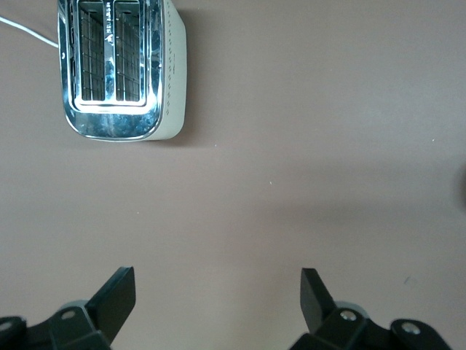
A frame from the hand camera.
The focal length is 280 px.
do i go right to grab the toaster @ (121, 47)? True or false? false
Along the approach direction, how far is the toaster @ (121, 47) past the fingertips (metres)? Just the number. 0.285
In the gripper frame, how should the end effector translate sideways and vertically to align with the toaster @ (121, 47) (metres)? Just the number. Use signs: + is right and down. (-0.163, -0.237)
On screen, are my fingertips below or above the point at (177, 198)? below
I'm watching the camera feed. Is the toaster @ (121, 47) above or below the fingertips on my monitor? above
